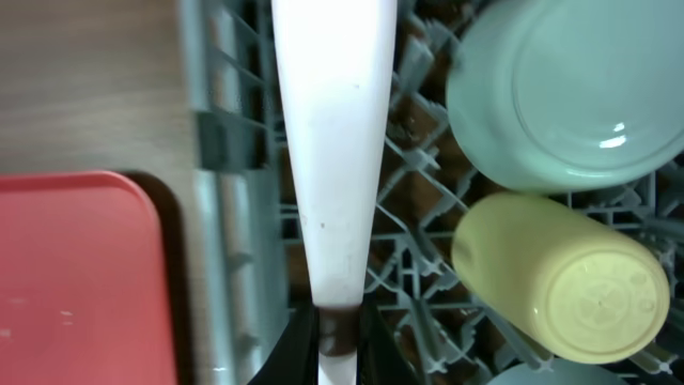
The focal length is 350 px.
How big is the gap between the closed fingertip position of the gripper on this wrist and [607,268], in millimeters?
115

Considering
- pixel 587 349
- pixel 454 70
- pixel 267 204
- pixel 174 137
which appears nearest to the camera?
pixel 587 349

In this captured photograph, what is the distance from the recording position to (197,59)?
16.8cm

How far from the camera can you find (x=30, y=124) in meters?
0.290

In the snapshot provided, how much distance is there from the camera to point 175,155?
0.278 meters

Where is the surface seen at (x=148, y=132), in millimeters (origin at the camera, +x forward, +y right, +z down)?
(279, -155, -48)

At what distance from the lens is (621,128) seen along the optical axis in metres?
0.151

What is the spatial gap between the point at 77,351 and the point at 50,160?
0.164 m

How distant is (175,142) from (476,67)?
0.226 meters

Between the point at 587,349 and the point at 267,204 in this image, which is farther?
the point at 267,204

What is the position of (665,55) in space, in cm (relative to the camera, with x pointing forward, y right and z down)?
(14.6, 13.8, -5.8)

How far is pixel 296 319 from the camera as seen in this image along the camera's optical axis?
0.262 ft

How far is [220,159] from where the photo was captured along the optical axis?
0.183 meters

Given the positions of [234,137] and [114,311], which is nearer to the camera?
[234,137]

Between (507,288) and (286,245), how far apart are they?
160 mm

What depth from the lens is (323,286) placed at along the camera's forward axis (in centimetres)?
8.1

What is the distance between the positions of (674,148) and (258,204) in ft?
0.705

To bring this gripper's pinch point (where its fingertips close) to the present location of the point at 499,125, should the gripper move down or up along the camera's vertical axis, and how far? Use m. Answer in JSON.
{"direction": "up", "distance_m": 0.065}

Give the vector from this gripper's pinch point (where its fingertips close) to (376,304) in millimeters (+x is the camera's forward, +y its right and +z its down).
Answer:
(155, 27, 46)

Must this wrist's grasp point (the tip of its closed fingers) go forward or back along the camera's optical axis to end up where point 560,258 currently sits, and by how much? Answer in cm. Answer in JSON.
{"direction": "forward", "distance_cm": 4.4}

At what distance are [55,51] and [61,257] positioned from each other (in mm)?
171

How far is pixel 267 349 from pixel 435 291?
122mm

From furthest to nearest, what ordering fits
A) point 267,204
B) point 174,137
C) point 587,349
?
point 174,137 > point 267,204 > point 587,349

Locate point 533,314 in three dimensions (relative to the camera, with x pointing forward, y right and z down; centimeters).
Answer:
(14.3, 8.1, 5.1)

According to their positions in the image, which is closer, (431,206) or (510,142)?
(510,142)

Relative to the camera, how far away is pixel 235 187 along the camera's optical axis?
0.655ft

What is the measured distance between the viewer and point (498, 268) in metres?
0.166
